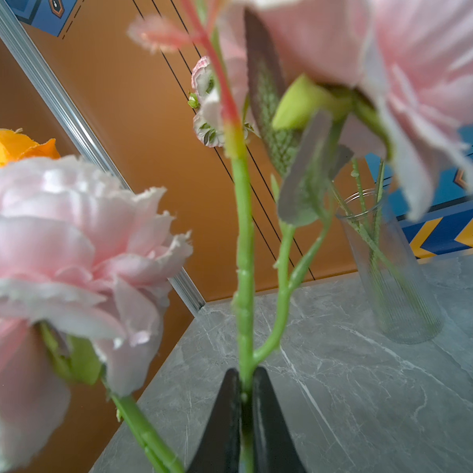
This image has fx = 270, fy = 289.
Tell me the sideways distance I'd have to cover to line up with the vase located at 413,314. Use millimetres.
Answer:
239 millimetres to the right or so.
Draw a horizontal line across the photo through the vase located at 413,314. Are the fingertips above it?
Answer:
No.
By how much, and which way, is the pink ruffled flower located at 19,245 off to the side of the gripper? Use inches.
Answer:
Maybe 2.2 inches to the left.
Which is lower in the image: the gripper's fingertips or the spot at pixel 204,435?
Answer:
The spot at pixel 204,435 is lower in the image.
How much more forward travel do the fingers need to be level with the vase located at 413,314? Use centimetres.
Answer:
That'd be 21.7 centimetres.
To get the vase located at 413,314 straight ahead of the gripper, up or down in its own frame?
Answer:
It's down in the gripper's frame.
